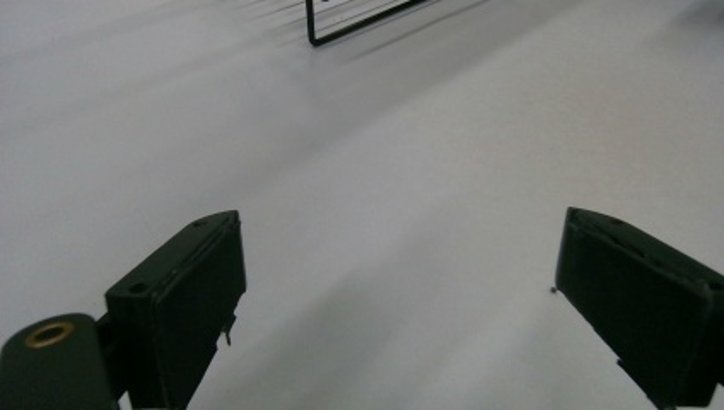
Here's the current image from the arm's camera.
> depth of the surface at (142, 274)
6.5 cm
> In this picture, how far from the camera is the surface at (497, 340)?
14.0 cm
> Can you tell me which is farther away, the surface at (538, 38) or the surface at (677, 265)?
the surface at (538, 38)
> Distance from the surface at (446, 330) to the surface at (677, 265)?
8.6 cm
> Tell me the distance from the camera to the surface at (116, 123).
19.0 cm
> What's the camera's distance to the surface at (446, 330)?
14.1 cm
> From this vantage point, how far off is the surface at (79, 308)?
13.6 cm
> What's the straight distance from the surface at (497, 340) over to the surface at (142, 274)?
12.4 cm
